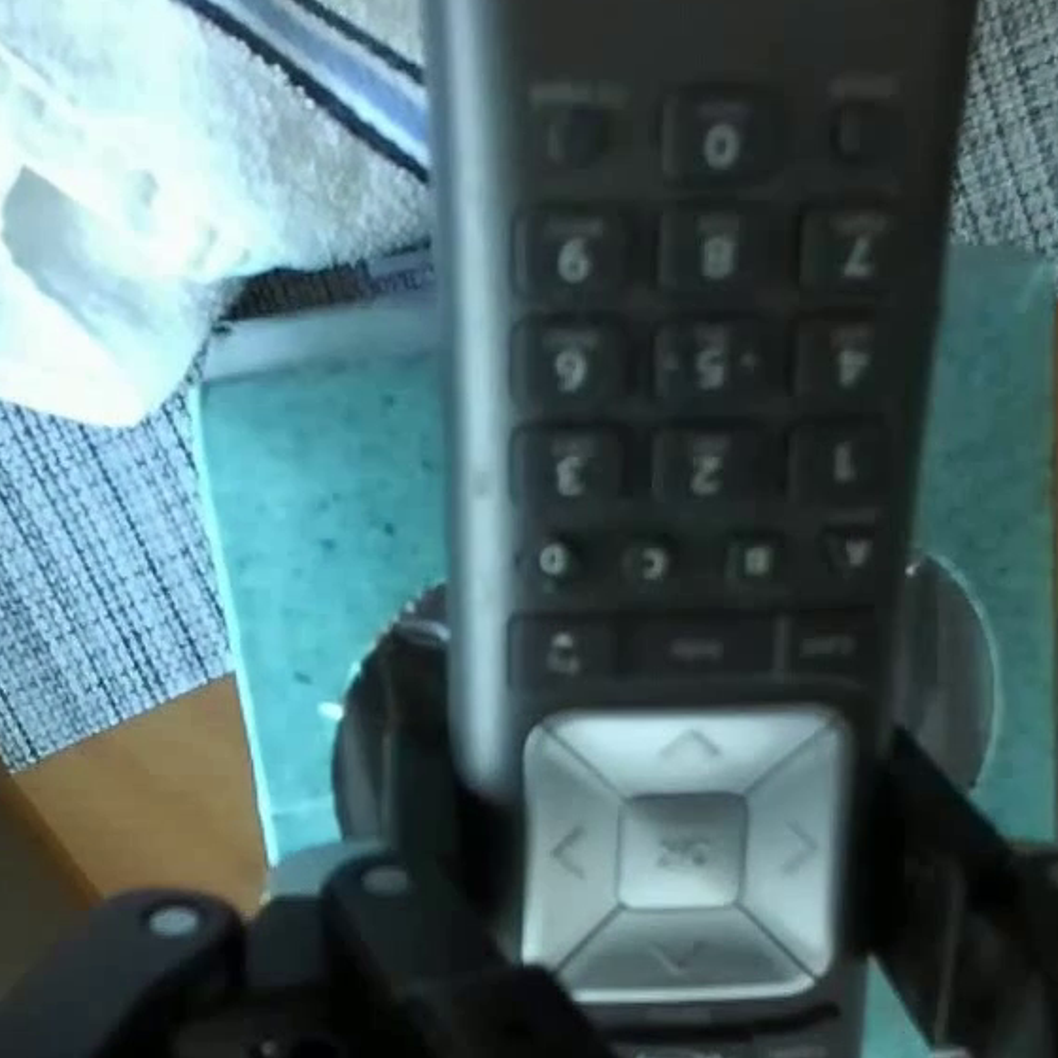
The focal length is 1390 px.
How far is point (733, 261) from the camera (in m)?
0.121
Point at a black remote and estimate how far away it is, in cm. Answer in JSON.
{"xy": [698, 91], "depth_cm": 11.7}
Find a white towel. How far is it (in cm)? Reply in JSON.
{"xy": [93, 125], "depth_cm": 24.6}
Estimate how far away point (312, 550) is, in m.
0.169
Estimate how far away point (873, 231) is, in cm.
12.2
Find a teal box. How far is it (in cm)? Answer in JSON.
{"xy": [320, 393], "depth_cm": 16.4}
